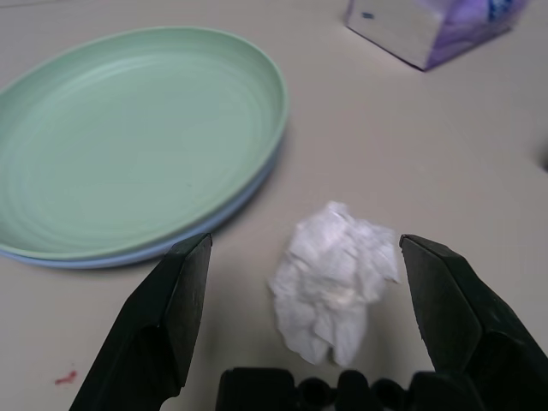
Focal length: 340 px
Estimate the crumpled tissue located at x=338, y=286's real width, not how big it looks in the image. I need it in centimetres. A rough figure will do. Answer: Close to 4 cm.
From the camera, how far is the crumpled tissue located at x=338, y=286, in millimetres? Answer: That's 146 mm.
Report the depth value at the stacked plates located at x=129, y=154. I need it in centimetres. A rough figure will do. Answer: 21 cm, roughly.
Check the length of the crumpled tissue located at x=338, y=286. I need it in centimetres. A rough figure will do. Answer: Approximately 7 cm.
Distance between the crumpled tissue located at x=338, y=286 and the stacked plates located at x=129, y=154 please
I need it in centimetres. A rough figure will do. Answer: approx 15 cm
